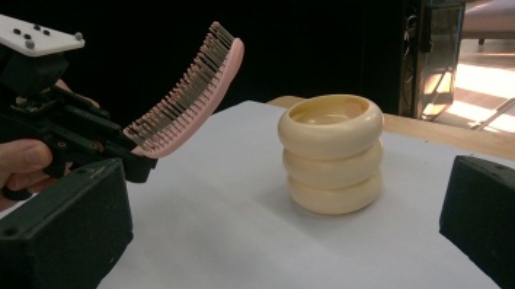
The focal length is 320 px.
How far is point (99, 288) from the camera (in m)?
0.296
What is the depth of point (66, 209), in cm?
6.5
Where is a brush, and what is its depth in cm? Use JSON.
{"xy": [188, 93], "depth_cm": 24.7}
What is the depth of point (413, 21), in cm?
141.4
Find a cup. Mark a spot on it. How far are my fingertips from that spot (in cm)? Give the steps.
Where the fingertips would meet: at (287, 198), depth ≈ 11.2 cm
Cup: at (332, 153), depth ≈ 28.4 cm
Forward = object depth - fingertip depth = 28.4 - 11.2 = 17.2 cm
Right of the fingertips ≈ 5.4 cm
Down from the fingertips ≈ -2.8 cm
Distance = √(forward² + right² + down²) = √(17.2² + 5.4² + (-2.8)²) = 18.2 cm
